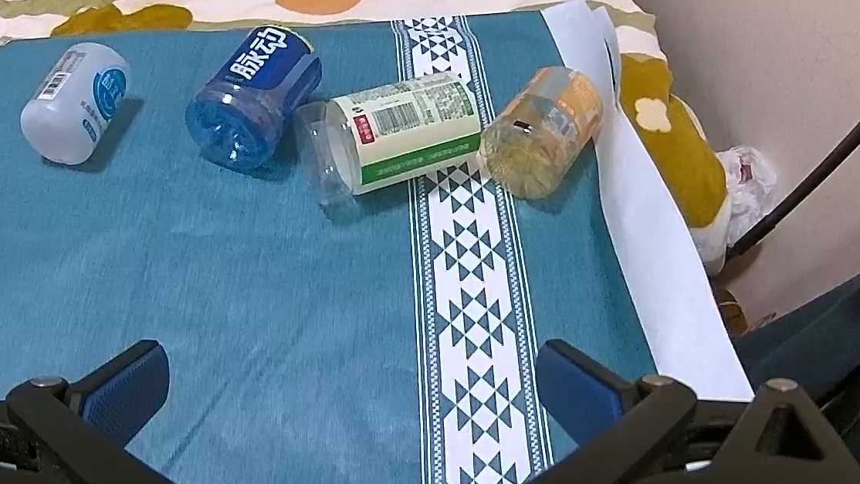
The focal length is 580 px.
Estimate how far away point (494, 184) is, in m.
0.375
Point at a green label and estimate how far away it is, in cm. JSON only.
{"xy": [395, 135], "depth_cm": 32.8}
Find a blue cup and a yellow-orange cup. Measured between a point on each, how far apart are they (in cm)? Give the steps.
Blue cup: pixel (256, 96), depth ≈ 34.1 cm
Yellow-orange cup: pixel (544, 130), depth ≈ 32.9 cm
Difference across the image ≈ 17.5 cm
Depth difference = 34.1 - 32.9 = 1.2 cm
Straight-line distance = √(difference across the image² + depth difference²) = √(17.5² + 1.2²) = 17.5 cm
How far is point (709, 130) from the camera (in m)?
0.826
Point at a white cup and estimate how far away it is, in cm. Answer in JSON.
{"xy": [79, 112], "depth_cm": 35.1}
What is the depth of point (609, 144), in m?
0.338
